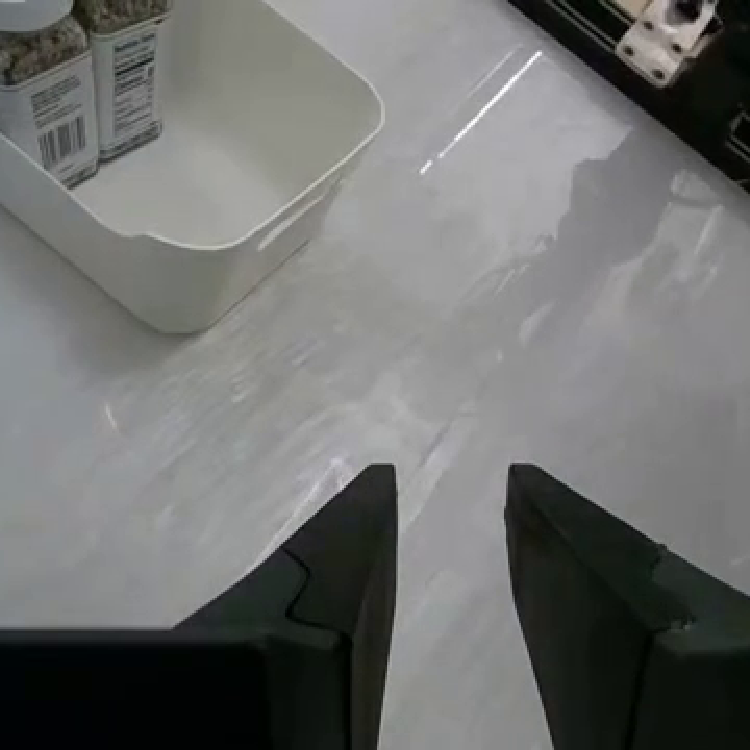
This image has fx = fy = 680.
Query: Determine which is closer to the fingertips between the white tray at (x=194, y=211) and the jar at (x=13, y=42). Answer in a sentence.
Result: Go with the jar.
